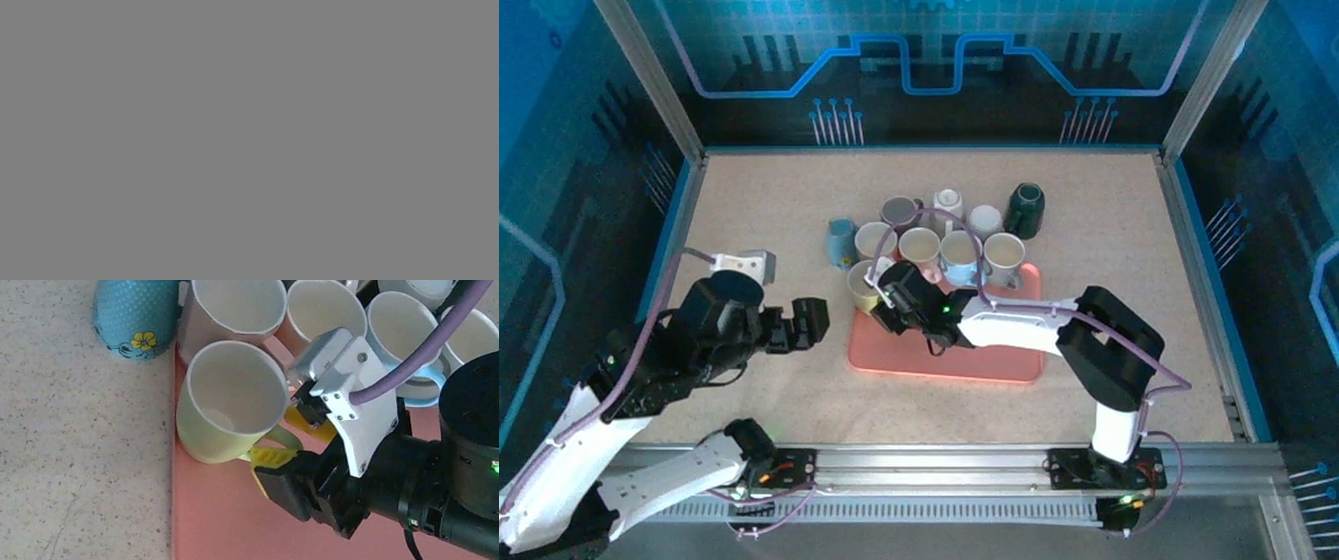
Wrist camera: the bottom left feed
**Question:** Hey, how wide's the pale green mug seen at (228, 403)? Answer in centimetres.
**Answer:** 10.8

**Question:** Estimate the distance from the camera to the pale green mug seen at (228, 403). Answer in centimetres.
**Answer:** 35.7

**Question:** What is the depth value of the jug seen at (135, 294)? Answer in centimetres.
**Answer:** 35.1

